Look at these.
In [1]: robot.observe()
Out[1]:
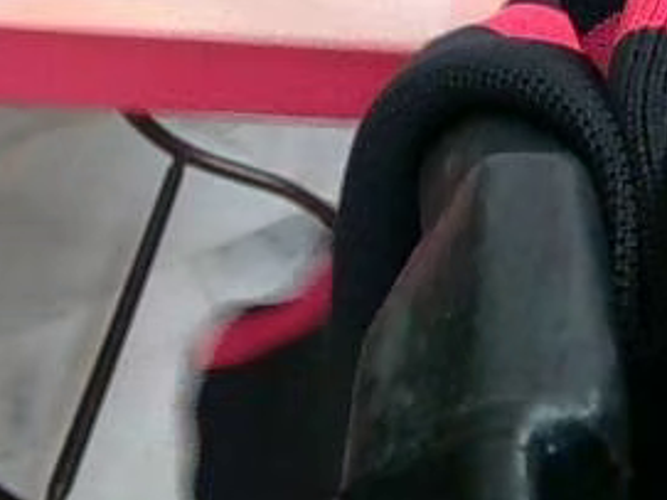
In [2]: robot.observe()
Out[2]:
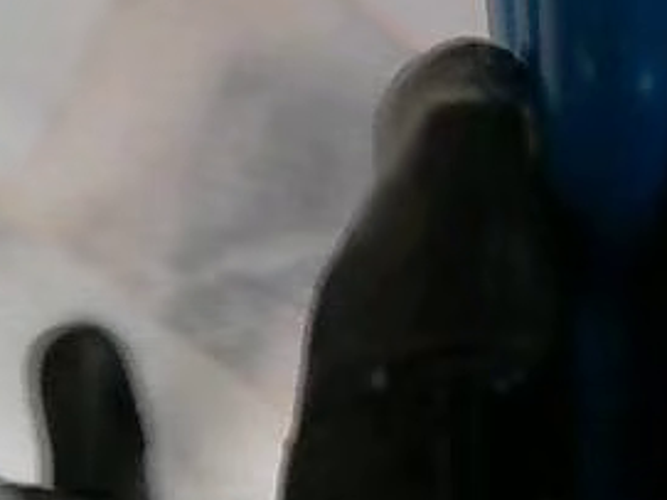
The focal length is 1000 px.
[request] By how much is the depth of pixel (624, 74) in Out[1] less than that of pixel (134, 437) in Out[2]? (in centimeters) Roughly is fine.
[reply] 59 cm.
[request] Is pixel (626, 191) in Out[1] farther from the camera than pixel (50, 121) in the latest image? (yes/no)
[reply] No.
